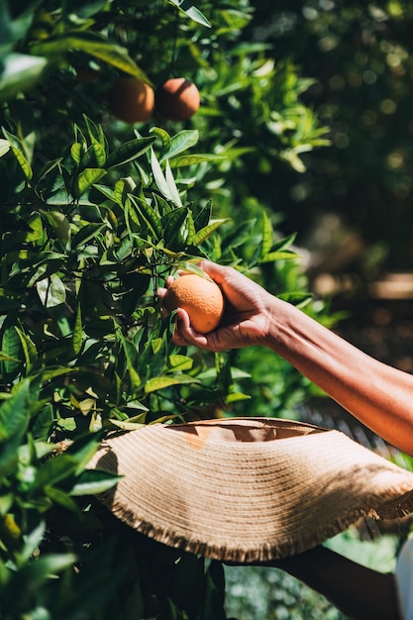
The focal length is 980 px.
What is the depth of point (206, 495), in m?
1.050
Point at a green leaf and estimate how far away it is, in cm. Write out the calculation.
Position in the image: (90, 49)
Edges: (34, 46), (144, 71)
Size in pixels = sqrt((144 - 34)^2 + (71 - 46)^2) = 113 px
Actual size: about 10.1 cm
Depth = focal length * actual size / size in pixels = 980 * 10.1 / 113 = 87.6 cm
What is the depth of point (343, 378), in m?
1.188
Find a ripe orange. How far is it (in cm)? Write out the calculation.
Position in the image: (196, 301)
Edges: (173, 280), (219, 321)
Size in pixels = sqrt((219 - 173)^2 + (321 - 280)^2) = 62 px
Actual size: about 7.3 cm
Depth = focal length * actual size / size in pixels = 980 * 7.3 / 62 = 115.4 cm
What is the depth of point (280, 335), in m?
1.216
